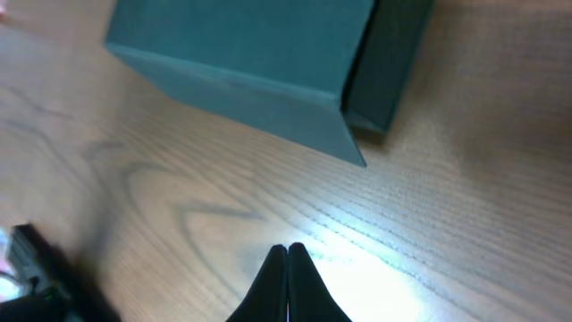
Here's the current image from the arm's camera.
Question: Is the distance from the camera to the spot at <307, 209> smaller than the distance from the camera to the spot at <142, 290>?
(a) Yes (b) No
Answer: (a)

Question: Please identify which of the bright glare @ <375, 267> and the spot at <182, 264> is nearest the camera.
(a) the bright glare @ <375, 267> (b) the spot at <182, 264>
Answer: (a)

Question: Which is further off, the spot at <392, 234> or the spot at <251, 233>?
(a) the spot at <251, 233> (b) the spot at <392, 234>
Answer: (a)

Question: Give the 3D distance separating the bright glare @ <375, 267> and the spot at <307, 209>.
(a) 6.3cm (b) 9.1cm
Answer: (a)

